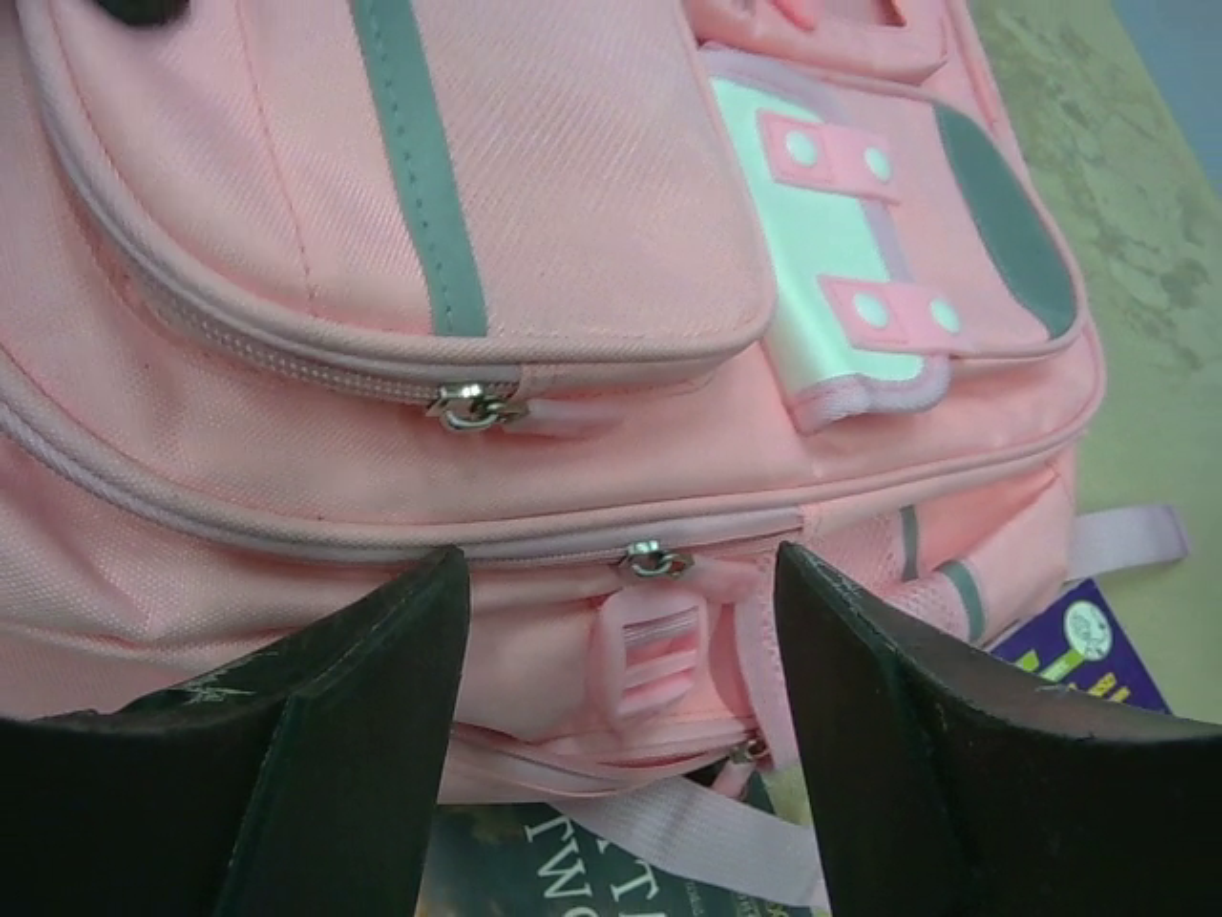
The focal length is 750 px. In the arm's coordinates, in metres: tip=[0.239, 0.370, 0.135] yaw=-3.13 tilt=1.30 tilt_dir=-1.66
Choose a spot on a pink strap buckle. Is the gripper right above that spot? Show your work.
Pink strap buckle: at (652, 631)
Spot straight below the gripper: (584, 590)
Offset right in the picture ≈ 0.021 m
Offset up in the picture ≈ -0.005 m
Picture right, in the arm's axes = (cos(yaw), sin(yaw)) = (cos(-3.13), sin(-3.13)) = (-1.000, -0.012)
Picture up, in the arm's axes = (-sin(yaw), cos(yaw)) = (0.012, -1.000)
Move = offset right × picture right + offset up × picture up = 0.021 × (-1.000, -0.012) + (-0.005) × (0.012, -1.000) = (-0.021, 0.005) m
Target = tip + move = (0.239, 0.370) + (-0.021, 0.005) = (0.218, 0.375) m
Distance to move = √((-0.021)² + 0.005²) = 0.022 m
Lined up (within 0.02 m)? 0.022 ≥ 0.02, so no
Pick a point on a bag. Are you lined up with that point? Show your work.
Bag: at (384, 281)
Spot straight below the gripper: (584, 590)
Offset right in the picture ≈ -0.050 m
Offset up in the picture ≈ 0.035 m
Picture right, in the arm's axes = (cos(yaw), sin(yaw)) = (cos(-3.13), sin(-3.13)) = (-1.000, -0.012)
Picture up, in the arm's axes = (-sin(yaw), cos(yaw)) = (0.012, -1.000)
Move = offset right × picture right + offset up × picture up = -0.050 × (-1.000, -0.012) + 0.035 × (0.012, -1.000) = (0.050, -0.034) m
Target = tip + move = (0.239, 0.370) + (0.050, -0.034) = (0.289, 0.336) m
Distance to move = √(0.050² + (-0.034)²) = 0.060 m
Lined up (within 0.02 m)? 0.060 ≥ 0.02, so no
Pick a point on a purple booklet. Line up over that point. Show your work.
Purple booklet: at (1075, 644)
Spot straight below the gripper: (584, 590)
Offset right in the picture ≈ 0.220 m
Offset up in the picture ≈ 0.010 m, after correcting for the viewing angle (in raw pixels, the point is below the landing spot)
Picture right, in the arm's axes = (cos(yaw), sin(yaw)) = (cos(-3.13), sin(-3.13)) = (-1.000, -0.012)
Picture up, in the arm's axes = (-sin(yaw), cos(yaw)) = (0.012, -1.000)
Move = offset right × picture right + offset up × picture up = 0.220 × (-1.000, -0.012) + 0.010 × (0.012, -1.000) = (-0.220, -0.013) m
Target = tip + move = (0.239, 0.370) + (-0.220, -0.013) = (0.019, 0.357) m
Distance to move = √((-0.220)² + (-0.013)²) = 0.220 m
Lined up before the move (within 0.02 m)? 0.220 ≥ 0.02, so no
